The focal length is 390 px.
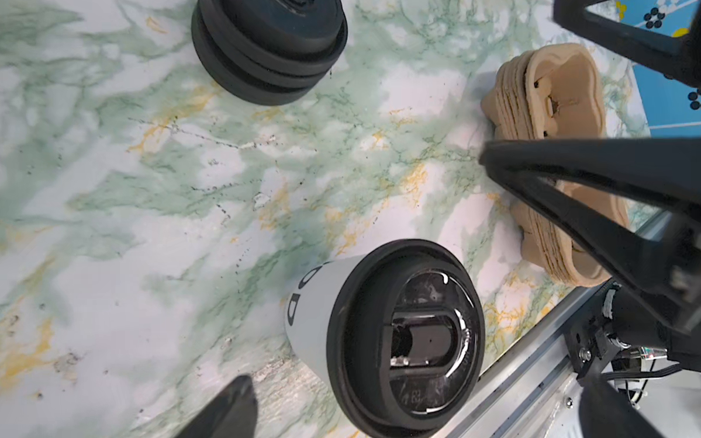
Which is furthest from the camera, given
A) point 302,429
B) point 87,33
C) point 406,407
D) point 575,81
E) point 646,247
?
point 575,81

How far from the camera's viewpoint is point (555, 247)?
0.330 meters

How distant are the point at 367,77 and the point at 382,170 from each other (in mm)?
75

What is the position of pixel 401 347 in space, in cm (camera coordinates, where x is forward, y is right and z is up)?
(18.1, 2.5, -5.2)

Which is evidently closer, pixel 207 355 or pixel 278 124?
pixel 207 355

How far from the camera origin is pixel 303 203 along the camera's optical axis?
0.965ft

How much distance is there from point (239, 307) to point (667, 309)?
0.762ft

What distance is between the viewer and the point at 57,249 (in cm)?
23.4

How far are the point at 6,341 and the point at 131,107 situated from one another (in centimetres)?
12.2

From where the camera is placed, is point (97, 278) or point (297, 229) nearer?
point (97, 278)

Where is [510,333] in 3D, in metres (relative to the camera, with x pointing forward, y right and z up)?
(0.384, 0.161, -0.105)

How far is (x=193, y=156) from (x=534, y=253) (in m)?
0.310

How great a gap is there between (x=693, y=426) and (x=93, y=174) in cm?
77.2

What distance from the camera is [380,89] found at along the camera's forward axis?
0.330 m

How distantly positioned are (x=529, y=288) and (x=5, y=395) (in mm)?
392

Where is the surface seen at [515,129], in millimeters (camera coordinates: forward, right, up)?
(333, 151, 76)

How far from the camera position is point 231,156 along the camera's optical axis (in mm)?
273

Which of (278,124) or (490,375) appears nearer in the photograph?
(278,124)

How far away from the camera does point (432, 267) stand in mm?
193

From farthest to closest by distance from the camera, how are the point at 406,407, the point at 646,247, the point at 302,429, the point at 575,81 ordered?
the point at 575,81
the point at 302,429
the point at 406,407
the point at 646,247

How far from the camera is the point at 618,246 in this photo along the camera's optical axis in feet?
0.385

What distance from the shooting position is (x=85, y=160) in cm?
24.0

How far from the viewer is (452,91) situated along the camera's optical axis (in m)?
0.368
